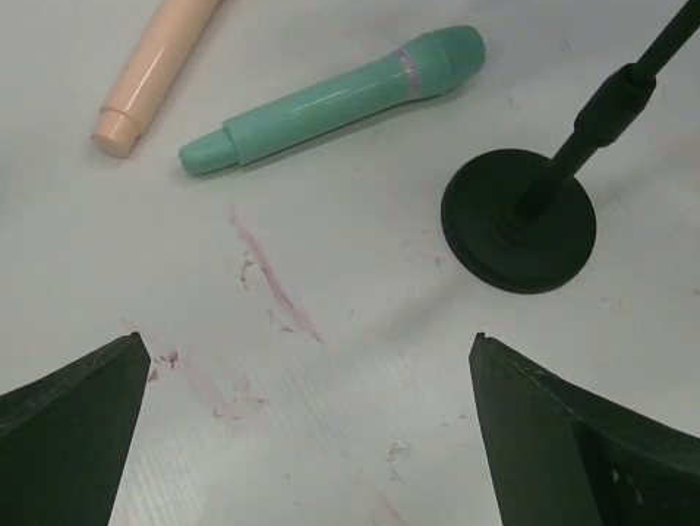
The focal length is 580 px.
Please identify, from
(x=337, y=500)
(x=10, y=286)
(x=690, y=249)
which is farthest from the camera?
(x=690, y=249)

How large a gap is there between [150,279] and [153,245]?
0.078 ft

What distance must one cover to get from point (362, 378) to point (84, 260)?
0.636 feet

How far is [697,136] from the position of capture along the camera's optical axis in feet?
1.543

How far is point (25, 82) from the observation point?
1.348 feet

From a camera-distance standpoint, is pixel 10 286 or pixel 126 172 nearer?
pixel 10 286

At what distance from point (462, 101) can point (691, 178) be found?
0.617ft

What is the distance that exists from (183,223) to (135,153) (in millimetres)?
66

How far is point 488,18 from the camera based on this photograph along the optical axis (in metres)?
0.493

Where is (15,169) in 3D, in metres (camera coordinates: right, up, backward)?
(-0.228, 0.064, -0.383)

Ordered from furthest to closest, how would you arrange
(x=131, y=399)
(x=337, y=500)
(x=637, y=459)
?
1. (x=337, y=500)
2. (x=131, y=399)
3. (x=637, y=459)

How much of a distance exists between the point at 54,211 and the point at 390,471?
27.3cm

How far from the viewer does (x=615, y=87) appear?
28.6 cm

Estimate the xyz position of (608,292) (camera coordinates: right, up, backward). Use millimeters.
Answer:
(180, -21, -403)

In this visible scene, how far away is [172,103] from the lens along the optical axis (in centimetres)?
41.9

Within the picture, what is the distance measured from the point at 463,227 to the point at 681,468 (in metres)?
0.333

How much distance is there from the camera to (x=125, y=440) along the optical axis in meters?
0.134

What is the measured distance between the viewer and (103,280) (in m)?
0.360

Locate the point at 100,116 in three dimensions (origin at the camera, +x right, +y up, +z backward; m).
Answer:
(-0.168, 0.098, -0.381)

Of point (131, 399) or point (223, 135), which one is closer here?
point (131, 399)

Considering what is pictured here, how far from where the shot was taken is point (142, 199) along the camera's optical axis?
0.385 meters

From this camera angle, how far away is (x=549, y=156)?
1.455 feet

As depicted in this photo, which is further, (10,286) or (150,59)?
(150,59)
